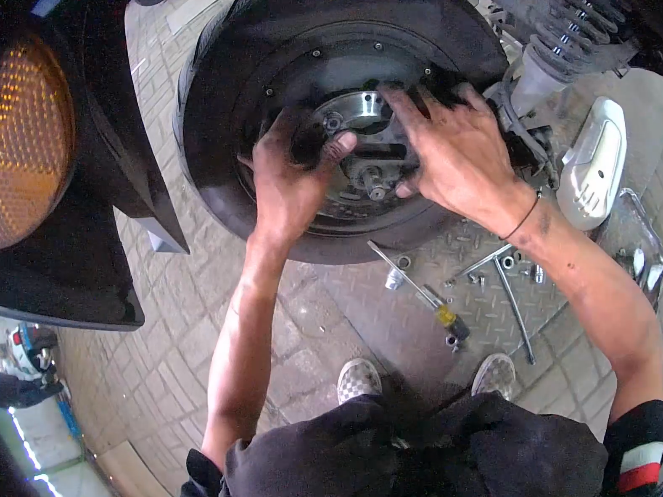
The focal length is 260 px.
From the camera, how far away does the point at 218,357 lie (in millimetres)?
269

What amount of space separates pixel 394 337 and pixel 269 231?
1.294ft

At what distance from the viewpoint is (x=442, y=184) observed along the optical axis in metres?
0.207

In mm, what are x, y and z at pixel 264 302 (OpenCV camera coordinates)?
(-69, 55, 258)

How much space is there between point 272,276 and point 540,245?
248mm

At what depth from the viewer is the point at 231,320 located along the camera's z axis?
26.1 cm

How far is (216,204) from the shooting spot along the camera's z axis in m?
0.328

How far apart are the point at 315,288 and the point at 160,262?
56.2 cm

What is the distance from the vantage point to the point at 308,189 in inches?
8.83

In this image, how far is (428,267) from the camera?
0.501 m

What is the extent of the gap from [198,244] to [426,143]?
675mm

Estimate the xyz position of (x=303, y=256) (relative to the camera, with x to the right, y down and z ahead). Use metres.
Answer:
(-0.047, 0.013, 0.443)

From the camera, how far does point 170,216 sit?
0.275 meters

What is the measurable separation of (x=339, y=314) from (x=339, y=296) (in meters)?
0.042

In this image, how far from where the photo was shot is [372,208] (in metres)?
0.344

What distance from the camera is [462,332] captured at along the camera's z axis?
0.453 m

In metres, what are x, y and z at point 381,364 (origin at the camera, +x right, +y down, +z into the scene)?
(0.106, 0.252, 0.514)

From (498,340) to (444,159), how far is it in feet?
1.517
